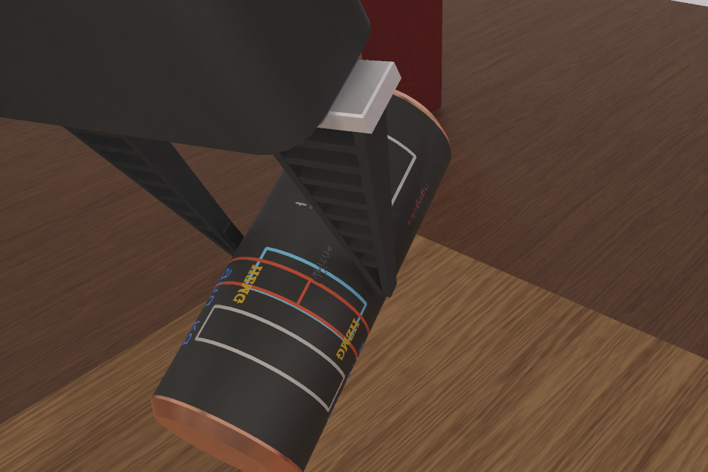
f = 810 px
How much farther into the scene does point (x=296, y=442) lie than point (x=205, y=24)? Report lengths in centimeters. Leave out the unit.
9.8
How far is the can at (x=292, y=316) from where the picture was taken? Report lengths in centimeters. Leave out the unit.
24.5
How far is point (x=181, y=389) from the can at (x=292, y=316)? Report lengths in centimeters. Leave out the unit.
3.9
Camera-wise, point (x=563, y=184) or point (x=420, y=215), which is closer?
point (x=420, y=215)
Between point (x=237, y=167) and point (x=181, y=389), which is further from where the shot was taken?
point (x=237, y=167)
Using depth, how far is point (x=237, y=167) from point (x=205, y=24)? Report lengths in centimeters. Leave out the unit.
269.6
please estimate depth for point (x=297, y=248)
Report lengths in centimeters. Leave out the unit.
25.5
